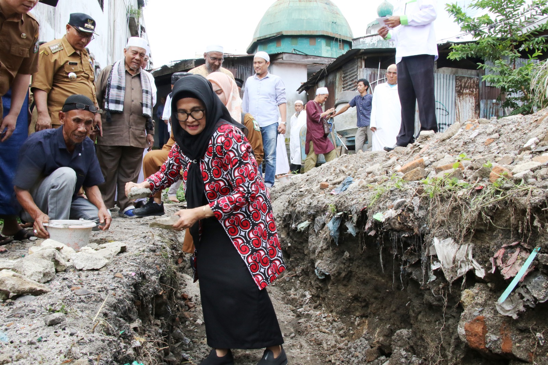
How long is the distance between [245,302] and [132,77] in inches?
132

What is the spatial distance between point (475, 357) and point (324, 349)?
121 cm

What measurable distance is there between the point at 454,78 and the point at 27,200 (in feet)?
35.4

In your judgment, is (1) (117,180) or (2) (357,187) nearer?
(2) (357,187)

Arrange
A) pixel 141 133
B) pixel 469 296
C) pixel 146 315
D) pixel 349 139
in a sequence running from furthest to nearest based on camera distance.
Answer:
1. pixel 349 139
2. pixel 141 133
3. pixel 146 315
4. pixel 469 296

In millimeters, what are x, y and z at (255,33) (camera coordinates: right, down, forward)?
(-1095, -8750, 23609)

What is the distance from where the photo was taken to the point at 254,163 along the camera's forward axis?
2396mm

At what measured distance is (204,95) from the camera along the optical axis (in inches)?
91.6

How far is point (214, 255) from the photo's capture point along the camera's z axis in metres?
2.44

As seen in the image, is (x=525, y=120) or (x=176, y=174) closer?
(x=176, y=174)

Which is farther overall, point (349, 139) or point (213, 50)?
point (349, 139)

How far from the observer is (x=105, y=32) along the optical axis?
35.8ft

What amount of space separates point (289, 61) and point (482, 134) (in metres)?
12.0

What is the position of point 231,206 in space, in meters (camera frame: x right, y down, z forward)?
(-0.23, 0.13, 2.23)

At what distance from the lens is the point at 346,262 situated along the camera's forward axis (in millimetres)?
3344

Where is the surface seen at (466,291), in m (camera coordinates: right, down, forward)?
(1.05, 0.59, 2.20)

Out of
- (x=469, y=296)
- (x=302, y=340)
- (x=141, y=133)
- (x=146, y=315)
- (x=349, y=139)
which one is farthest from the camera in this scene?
(x=349, y=139)

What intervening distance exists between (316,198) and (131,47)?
8.85 ft

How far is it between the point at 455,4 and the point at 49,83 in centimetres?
736

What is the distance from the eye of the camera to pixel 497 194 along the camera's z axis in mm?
2273

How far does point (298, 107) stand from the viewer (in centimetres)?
1034

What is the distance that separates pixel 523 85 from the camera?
707 centimetres

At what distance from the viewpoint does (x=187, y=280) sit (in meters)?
4.16
